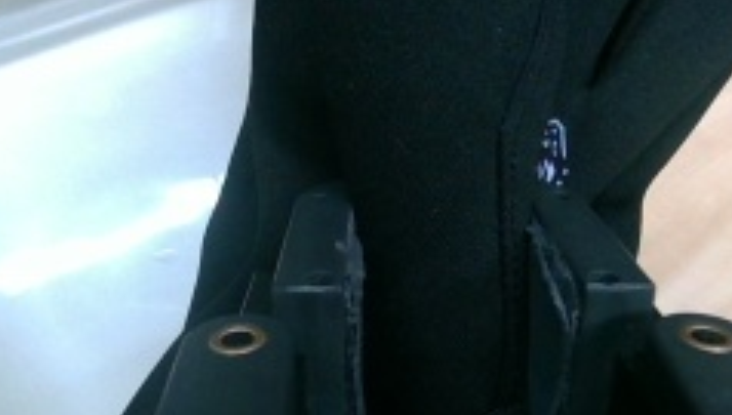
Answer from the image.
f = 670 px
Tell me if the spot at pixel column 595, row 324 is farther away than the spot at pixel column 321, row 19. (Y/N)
N
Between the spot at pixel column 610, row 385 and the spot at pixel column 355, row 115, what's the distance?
5.1 cm
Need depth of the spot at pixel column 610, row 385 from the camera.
8.0 cm
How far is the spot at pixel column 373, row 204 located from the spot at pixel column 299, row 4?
3.2 cm
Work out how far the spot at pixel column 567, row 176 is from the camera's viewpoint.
11.2 cm
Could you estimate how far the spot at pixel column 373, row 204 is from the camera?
9.9 cm
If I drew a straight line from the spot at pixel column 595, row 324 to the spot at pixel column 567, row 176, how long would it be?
3.9 cm
